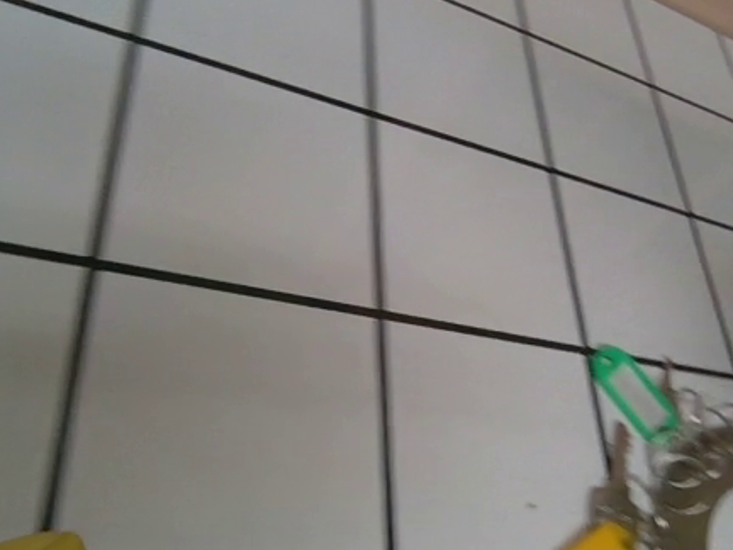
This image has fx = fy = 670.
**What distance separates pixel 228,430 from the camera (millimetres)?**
208

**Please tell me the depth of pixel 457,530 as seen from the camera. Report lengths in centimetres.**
22.1

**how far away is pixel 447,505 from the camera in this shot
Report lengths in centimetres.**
22.5

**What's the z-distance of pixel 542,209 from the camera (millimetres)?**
321

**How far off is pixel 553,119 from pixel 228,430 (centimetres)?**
24.7

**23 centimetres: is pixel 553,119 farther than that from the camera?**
yes

